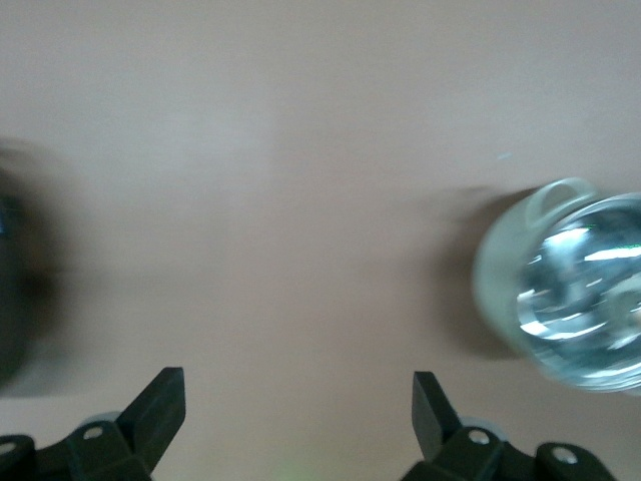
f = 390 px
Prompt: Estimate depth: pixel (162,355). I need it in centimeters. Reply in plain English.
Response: In this image, the depth of pixel (162,355) is roughly 62.1 cm.

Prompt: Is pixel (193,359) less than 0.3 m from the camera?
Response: No

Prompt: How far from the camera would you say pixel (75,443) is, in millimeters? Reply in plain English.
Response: Pixel (75,443) is at a depth of 99 mm.

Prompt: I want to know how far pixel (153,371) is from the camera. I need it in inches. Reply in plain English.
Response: The camera sees pixel (153,371) at a depth of 24.7 in.

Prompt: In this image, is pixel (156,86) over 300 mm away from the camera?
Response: Yes

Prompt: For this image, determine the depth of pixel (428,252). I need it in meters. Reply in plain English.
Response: The estimated depth of pixel (428,252) from the camera is 0.582 m.

